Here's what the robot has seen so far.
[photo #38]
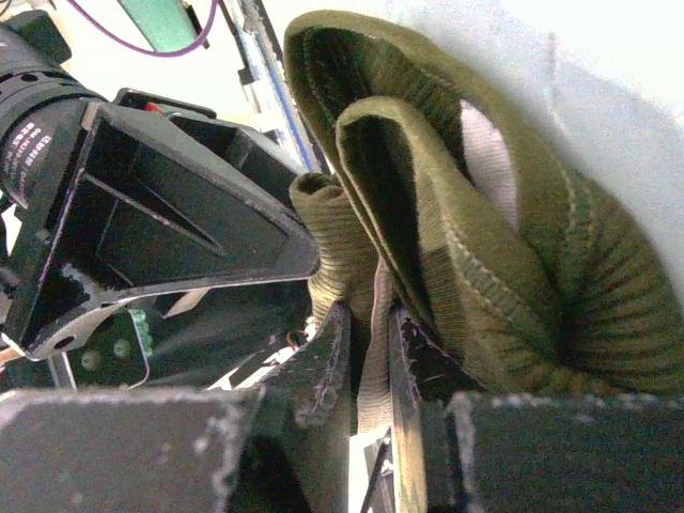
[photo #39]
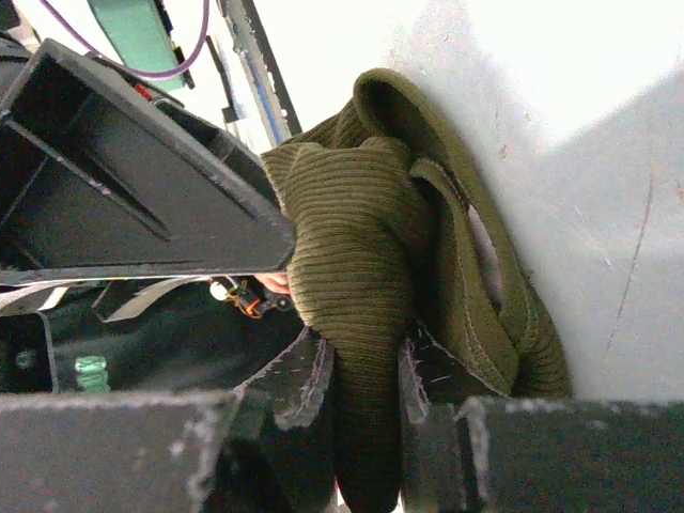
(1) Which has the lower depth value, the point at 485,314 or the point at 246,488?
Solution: The point at 246,488
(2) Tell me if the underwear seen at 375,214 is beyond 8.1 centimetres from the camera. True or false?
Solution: True
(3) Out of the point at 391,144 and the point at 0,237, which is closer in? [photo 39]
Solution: The point at 391,144
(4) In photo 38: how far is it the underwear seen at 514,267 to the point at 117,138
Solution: 13.1 centimetres
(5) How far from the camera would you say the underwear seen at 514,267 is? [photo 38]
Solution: 8.2 centimetres
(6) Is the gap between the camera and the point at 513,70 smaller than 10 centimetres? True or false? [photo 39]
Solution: True
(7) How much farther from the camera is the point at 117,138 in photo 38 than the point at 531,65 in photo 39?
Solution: 8.2 centimetres
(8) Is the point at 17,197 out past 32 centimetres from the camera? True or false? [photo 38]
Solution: False
